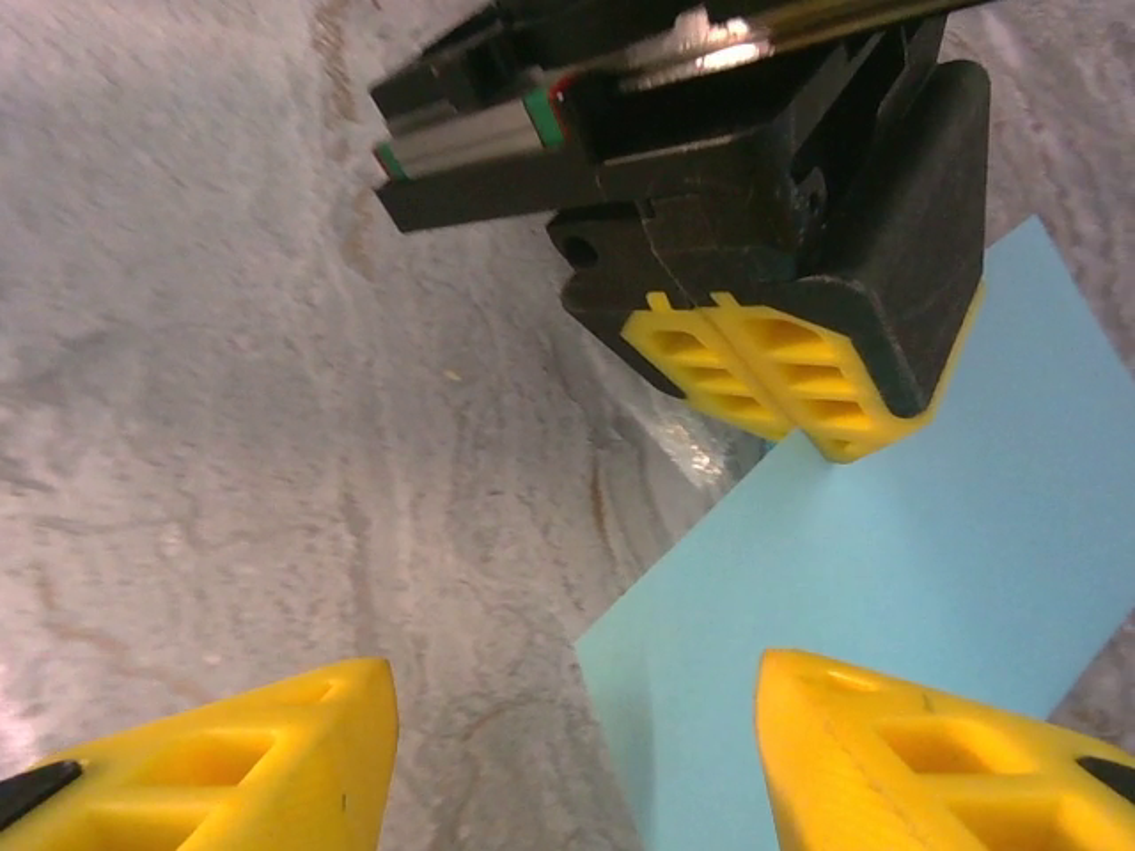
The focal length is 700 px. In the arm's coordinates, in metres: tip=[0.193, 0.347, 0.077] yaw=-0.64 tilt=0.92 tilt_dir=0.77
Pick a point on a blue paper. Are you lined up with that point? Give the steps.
Blue paper: at (960, 562)
Spot straight below the gripper: (520, 719)
Gap right in the picture ≈ 0.101 m
Gap up in the picture ≈ 0.032 m
Picture right, in the arm's axes = (cos(yaw), sin(yaw)) = (cos(-0.64), sin(-0.64)) = (0.802, -0.597)
Picture up, in the arm's axes = (-sin(yaw), cos(yaw)) = (0.597, 0.802)
Move = gap right × picture right + gap up × picture up = 0.101 × (0.802, -0.597) + 0.032 × (0.597, 0.802) = (0.100, -0.035) m
Goal = tip + move = (0.193, 0.347) + (0.100, -0.035) = (0.293, 0.312) m
Distance to move = √(0.100² + (-0.035)²) = 0.106 m
Lined up (within 0.02 m)? 0.106 ≥ 0.02, so no
